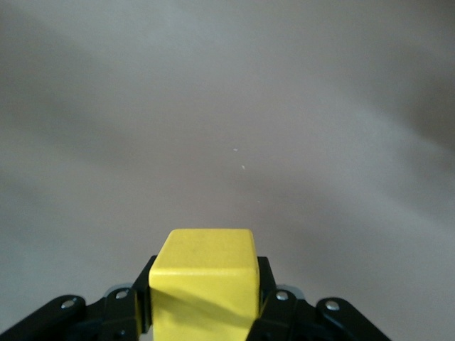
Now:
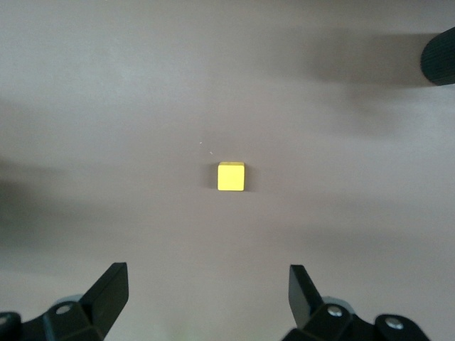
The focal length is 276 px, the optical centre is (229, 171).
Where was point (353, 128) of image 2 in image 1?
[427, 204]
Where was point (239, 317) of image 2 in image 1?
out of view
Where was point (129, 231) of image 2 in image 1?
[100, 222]
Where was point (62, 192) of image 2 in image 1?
[27, 142]
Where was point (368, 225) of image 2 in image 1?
[387, 315]
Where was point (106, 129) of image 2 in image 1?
[116, 83]
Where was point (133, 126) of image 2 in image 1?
[153, 93]
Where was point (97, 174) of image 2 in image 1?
[83, 137]
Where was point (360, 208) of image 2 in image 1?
[387, 294]
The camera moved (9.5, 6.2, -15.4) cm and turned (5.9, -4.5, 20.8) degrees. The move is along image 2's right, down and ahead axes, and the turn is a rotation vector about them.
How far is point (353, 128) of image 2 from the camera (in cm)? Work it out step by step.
In image 1: (427, 204)
Lens distortion: small
With the camera's turn undone = (427, 204) rotated by (-5.9, 4.5, -20.8) degrees = (466, 153)
Disparity in x = 466 - 353 = 113 px
Pixels from centre = 466 - 229 = 237 px
Depth = (focal length * move right - pixels from centre * move ahead) / disparity = (276 * 9.5 - 237 * (-15.4)) / 113 = (2622 - (-3649.8)) / 113 = 6271.8 / 113 = 55.5 cm
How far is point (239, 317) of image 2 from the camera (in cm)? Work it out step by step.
In image 1: out of view, so can't triangulate
Depth ~ 63.8 cm
